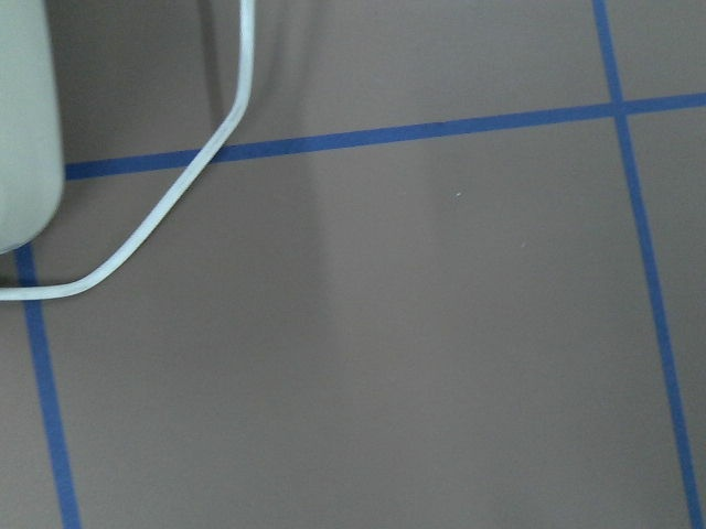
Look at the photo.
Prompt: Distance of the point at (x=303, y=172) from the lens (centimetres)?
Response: 32.5cm

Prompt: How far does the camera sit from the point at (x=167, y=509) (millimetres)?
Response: 305mm

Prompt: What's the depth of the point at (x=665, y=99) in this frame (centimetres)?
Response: 37.0cm

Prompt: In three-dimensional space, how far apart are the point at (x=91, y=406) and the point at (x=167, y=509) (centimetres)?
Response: 7.6cm

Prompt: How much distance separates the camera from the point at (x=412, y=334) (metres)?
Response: 0.333m

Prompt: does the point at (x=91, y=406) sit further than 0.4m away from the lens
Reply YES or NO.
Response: NO

